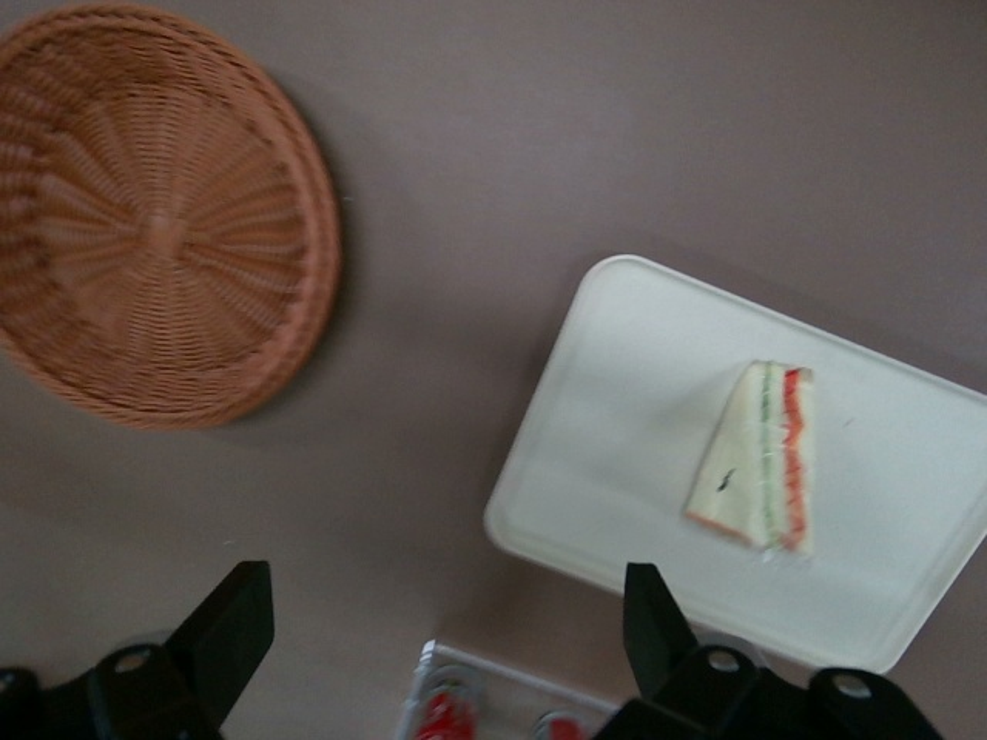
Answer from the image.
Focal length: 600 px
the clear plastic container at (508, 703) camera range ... 563 mm
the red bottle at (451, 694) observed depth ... 525 mm
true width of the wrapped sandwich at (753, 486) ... 76 mm
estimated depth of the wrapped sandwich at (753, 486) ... 439 mm
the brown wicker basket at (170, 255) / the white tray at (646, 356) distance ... 379 mm
